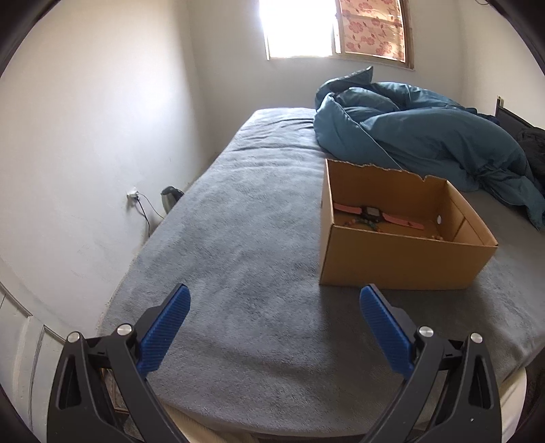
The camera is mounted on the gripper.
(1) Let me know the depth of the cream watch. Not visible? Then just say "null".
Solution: null
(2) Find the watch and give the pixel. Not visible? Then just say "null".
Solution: (371, 213)
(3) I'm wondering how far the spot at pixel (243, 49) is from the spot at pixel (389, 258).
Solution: 81.0 in
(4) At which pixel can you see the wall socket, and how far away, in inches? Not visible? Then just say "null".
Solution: (132, 195), 40.2 in
